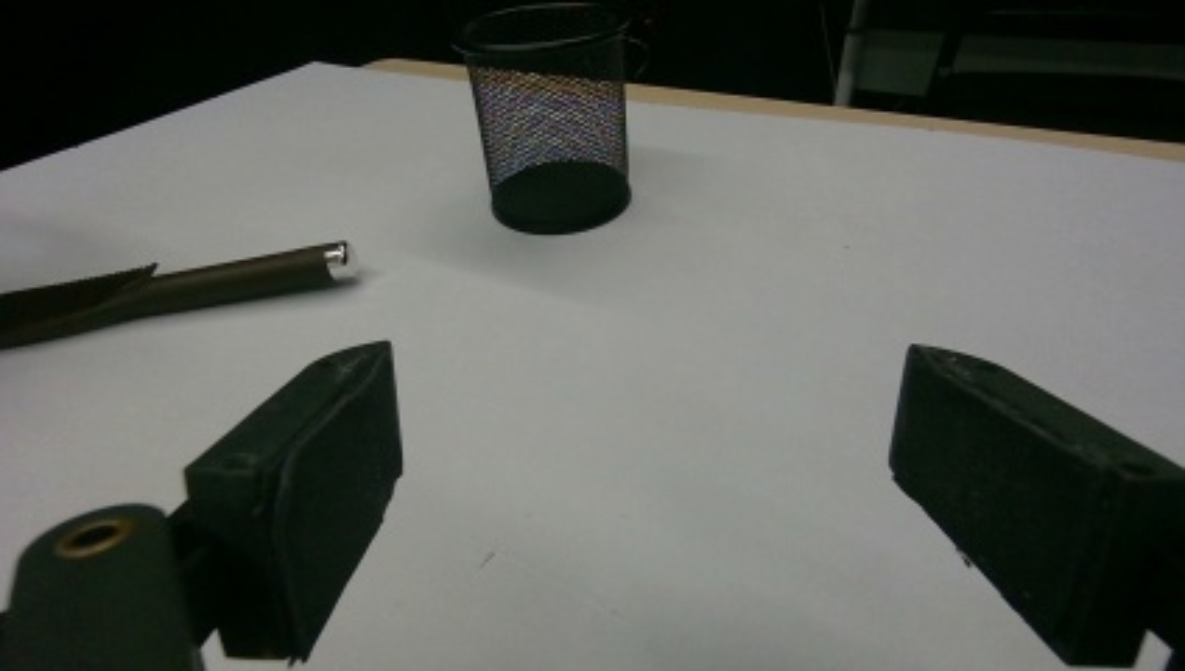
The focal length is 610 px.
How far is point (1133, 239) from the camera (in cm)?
29.4
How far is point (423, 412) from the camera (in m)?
0.237
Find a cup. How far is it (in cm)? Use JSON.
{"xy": [540, 48], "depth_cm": 26.8}
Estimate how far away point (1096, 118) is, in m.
0.909
